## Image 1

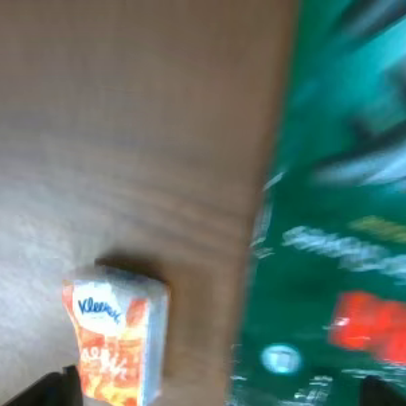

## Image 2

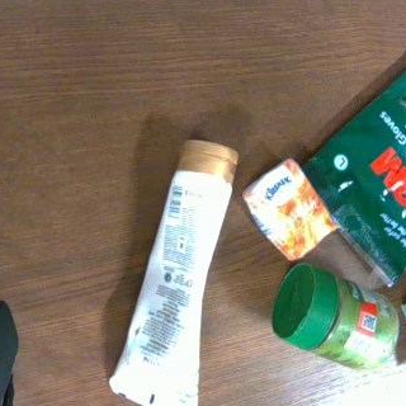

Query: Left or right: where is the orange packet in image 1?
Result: Left.
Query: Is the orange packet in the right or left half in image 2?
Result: Right.
